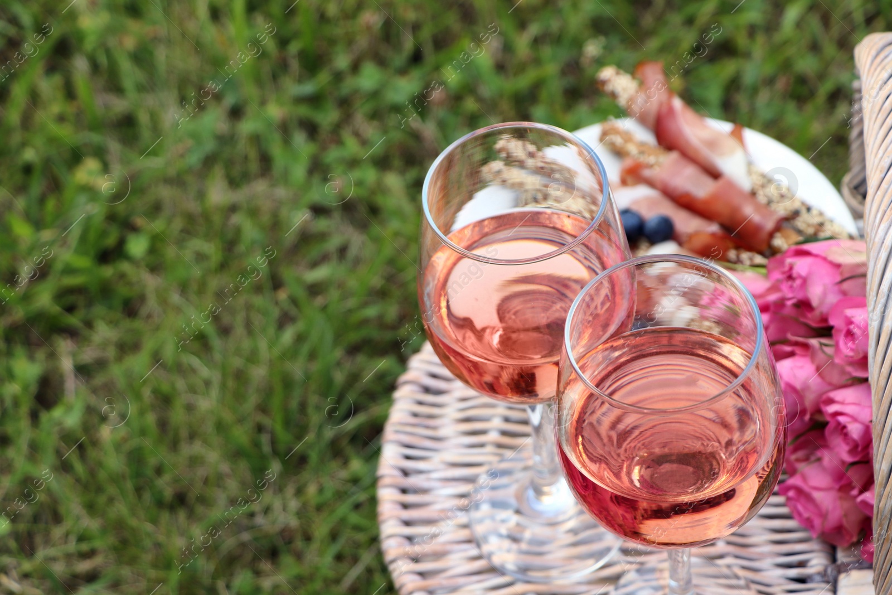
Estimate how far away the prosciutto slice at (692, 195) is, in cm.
97.3
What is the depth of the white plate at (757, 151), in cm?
99.2
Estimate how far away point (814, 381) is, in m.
0.84
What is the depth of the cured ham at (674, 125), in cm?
100.6
